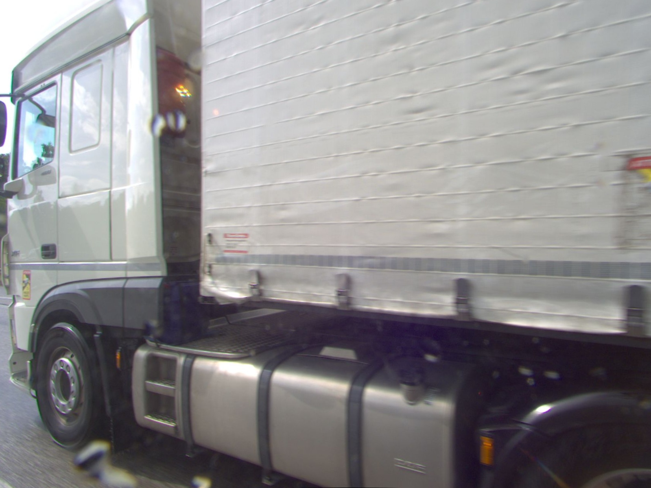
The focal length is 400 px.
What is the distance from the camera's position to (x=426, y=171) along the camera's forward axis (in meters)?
1.51

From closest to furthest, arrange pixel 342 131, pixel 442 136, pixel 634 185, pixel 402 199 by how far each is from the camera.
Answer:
pixel 634 185 < pixel 442 136 < pixel 402 199 < pixel 342 131

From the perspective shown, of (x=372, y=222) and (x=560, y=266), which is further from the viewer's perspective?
(x=372, y=222)

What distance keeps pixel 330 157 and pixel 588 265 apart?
1144 mm

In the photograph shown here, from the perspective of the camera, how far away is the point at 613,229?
1220mm

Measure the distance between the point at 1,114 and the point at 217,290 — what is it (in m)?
2.50

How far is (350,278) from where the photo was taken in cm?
167

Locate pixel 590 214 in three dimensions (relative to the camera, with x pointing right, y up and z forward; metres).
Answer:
(0.81, 0.09, 1.18)

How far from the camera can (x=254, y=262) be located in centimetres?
203

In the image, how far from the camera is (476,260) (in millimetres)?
1522

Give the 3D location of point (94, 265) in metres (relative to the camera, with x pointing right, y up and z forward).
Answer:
(-1.76, -0.16, 3.14)

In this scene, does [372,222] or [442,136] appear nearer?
[442,136]

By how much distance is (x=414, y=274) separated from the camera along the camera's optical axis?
1505 millimetres

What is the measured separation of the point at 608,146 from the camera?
1.18 metres

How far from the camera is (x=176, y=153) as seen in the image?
248 centimetres

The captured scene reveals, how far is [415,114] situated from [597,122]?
2.21ft

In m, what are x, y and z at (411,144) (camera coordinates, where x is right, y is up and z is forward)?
(0.33, 0.37, 1.53)

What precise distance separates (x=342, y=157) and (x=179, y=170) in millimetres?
1166

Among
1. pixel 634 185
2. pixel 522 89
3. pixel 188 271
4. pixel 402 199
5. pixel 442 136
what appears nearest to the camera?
pixel 634 185

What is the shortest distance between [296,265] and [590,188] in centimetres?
123

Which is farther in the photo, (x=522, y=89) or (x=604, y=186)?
(x=522, y=89)

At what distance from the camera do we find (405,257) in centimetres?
161

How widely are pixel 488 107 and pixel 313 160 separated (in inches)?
33.2
